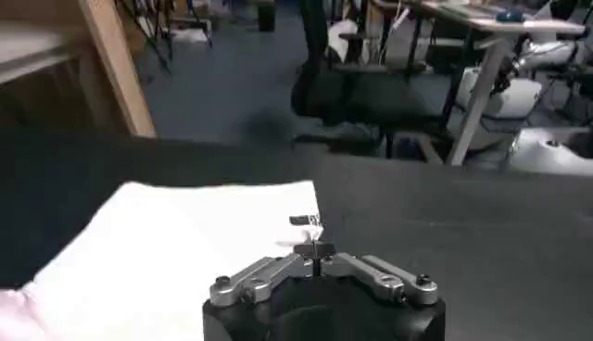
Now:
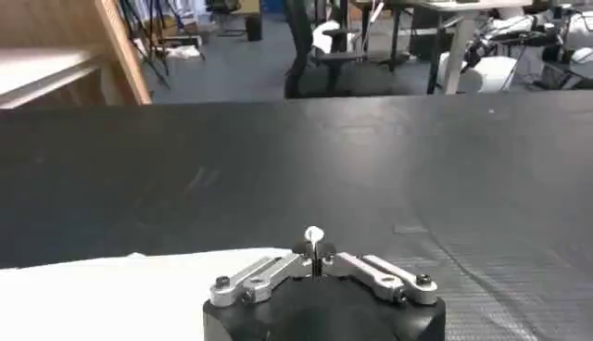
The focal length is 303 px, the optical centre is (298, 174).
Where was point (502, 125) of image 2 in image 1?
out of view
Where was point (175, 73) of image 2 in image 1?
[179, 59]
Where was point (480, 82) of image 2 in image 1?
[500, 105]
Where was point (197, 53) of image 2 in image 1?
[205, 38]
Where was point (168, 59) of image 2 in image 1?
[173, 42]
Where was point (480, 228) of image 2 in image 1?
out of view
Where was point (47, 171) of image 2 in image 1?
out of view
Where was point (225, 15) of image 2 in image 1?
[238, 1]
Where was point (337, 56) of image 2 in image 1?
[353, 69]
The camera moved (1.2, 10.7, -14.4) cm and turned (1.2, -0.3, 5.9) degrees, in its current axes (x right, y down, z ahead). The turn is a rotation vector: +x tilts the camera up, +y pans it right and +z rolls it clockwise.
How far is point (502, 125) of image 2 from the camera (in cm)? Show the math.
Same point in image 1: out of view, so can't triangulate
Depth by eye: about 38.1 cm
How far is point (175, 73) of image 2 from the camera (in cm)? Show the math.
Same point in image 1: (179, 59)
Lens distortion: small
With the camera's turn undone = (179, 59) rotated by (-1.2, 0.3, -5.9) degrees = (171, 79)
Disparity in y = 79 - 73 = 6 px, too small to triangulate
Depth by eye: about 364.5 cm
